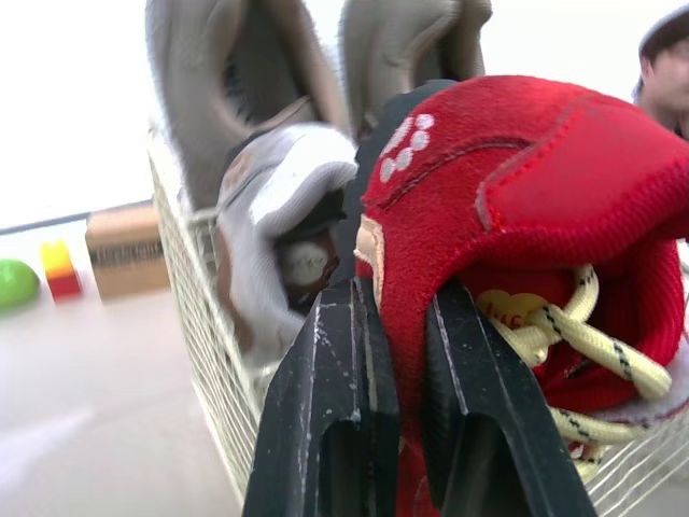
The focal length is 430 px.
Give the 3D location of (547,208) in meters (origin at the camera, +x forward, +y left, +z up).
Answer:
(0.067, -0.032, 0.007)

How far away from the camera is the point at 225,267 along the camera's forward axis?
6.04 inches

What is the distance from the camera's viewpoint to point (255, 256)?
14.3cm

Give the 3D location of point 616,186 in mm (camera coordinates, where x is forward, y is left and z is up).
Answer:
(66, -42, 11)

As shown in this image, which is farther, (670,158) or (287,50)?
(287,50)

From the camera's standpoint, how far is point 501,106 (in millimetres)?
80

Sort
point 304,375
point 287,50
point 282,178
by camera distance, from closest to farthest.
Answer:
1. point 304,375
2. point 282,178
3. point 287,50

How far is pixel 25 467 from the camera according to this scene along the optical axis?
259mm

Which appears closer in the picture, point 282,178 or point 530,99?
point 530,99

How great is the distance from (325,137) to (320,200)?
0.024 meters

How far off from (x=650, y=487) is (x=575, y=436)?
221 millimetres

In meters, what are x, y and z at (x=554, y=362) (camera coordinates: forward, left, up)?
(0.078, -0.038, -0.020)

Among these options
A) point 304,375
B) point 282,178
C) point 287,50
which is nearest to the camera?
point 304,375

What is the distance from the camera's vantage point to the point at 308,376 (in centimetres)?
6.0

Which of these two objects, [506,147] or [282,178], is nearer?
[506,147]

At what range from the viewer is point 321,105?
20.0 cm

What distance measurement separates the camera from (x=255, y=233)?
0.142 m

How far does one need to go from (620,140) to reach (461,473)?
0.059 meters

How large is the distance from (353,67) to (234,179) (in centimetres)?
10.1

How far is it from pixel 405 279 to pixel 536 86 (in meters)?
0.046

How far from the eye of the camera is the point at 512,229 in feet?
0.218

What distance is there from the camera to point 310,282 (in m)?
0.154

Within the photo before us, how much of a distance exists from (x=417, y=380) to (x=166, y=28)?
170 mm
